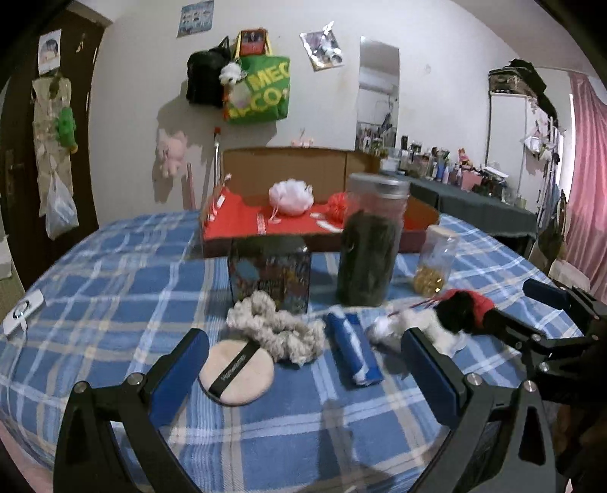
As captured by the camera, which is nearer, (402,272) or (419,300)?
(419,300)

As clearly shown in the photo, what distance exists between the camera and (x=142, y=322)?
0.181 metres

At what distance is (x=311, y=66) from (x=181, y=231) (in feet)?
4.140

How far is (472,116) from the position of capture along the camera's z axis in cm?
124.6

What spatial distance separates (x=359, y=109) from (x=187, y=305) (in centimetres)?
143.9

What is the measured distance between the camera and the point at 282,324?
17.7 cm

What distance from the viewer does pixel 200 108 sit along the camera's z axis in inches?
39.09

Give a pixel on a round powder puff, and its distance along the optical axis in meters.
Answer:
[235,374], 0.140 meters

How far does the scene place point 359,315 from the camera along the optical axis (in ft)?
0.700

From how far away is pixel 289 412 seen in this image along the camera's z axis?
128mm

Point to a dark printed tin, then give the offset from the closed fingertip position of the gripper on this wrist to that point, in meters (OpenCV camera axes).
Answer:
(269,271), offset (-0.027, -0.028, 0.056)

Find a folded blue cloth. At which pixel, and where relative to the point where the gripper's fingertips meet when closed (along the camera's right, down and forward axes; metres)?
(354, 350), offset (0.038, 0.030, 0.031)

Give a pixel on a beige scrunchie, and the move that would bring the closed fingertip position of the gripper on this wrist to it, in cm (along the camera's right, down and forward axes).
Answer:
(278, 328), offset (-2.0, 1.5, 4.4)

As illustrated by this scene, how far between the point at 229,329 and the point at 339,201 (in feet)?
1.094

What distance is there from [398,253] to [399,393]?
9.28 inches

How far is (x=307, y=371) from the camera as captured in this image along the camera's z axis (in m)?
0.160

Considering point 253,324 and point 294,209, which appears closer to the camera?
point 253,324

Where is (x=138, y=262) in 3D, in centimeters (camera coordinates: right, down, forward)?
(-23.9, -0.2, 27.6)

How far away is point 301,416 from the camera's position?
0.126 meters

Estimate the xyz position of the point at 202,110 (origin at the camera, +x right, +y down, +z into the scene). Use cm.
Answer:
(-56.4, -85.0, 100.5)

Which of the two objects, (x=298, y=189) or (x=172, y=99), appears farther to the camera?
(x=172, y=99)
